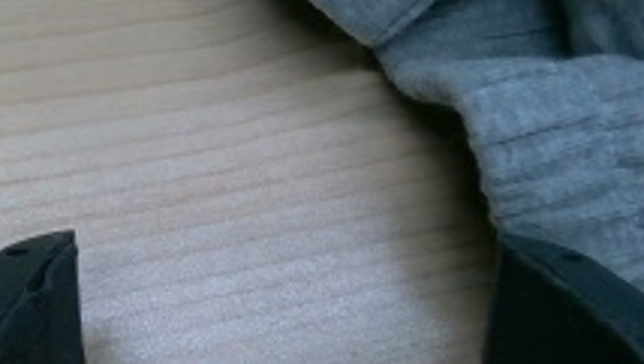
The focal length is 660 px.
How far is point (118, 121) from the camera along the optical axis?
0.128 metres

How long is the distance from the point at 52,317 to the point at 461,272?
7.2 cm

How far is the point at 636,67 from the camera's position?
0.127 metres

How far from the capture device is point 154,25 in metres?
0.144

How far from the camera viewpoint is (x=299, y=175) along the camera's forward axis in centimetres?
12.6

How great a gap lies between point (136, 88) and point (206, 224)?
0.117ft

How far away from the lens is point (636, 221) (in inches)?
4.06

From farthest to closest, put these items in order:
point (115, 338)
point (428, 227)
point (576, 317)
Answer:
point (428, 227) → point (115, 338) → point (576, 317)

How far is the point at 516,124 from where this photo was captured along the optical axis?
0.335 ft

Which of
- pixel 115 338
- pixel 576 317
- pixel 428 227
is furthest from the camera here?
pixel 428 227

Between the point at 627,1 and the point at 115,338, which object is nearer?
the point at 115,338

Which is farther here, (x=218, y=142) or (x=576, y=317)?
(x=218, y=142)

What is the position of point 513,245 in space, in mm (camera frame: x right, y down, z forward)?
(25, 9, 93)

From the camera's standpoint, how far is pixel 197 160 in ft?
0.410

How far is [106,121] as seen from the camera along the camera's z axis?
0.418 feet

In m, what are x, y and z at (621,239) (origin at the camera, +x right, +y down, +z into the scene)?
(0.042, 0.009, 0.101)

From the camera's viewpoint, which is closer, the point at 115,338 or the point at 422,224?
the point at 115,338

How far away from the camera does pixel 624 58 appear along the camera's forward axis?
0.130m

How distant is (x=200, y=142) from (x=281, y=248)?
2.8cm

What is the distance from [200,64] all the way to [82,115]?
1.08 inches

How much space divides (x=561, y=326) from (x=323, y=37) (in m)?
0.088

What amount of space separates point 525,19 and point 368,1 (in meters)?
0.035

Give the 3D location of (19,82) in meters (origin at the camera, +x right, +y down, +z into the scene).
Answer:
(-0.063, -0.021, 0.130)
